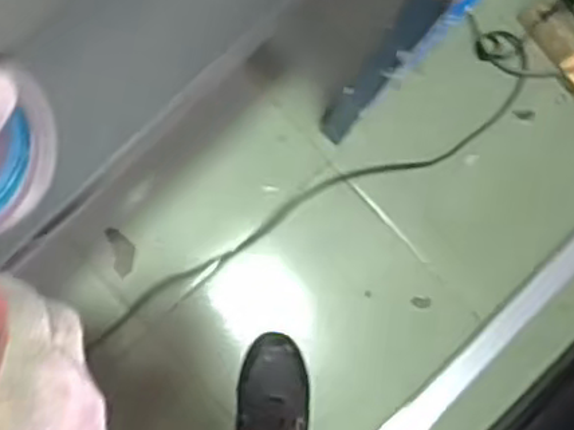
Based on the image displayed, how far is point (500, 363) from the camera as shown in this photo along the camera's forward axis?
1.420 metres

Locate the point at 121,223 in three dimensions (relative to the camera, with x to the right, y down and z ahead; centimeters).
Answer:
(-26.4, 1.3, 139.9)

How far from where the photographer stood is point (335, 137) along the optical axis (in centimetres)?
140.5

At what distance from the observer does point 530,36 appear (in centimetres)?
143.4

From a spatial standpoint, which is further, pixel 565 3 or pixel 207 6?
pixel 565 3

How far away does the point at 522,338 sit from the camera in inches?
56.27

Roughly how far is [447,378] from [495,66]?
51.5 cm

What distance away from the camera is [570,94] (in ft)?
4.620

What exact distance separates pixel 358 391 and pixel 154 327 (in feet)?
1.119

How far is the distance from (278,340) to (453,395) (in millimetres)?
298

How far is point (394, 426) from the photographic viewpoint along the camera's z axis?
1383mm

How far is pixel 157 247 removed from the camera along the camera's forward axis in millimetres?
1425

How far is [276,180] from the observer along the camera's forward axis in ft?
4.659

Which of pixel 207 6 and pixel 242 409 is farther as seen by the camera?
pixel 242 409

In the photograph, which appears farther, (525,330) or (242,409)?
(525,330)

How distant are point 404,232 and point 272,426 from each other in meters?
0.379

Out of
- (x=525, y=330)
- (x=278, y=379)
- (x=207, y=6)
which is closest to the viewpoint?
(x=207, y=6)

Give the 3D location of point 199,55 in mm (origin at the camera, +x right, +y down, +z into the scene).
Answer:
(-58, -106, 581)

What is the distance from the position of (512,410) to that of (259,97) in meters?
0.641

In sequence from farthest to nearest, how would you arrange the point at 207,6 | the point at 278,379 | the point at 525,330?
the point at 525,330 > the point at 278,379 > the point at 207,6

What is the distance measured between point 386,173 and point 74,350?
99.0cm

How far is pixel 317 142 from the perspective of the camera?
140.8 centimetres

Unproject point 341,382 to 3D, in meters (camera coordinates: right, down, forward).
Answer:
(0.087, 0.269, 1.398)
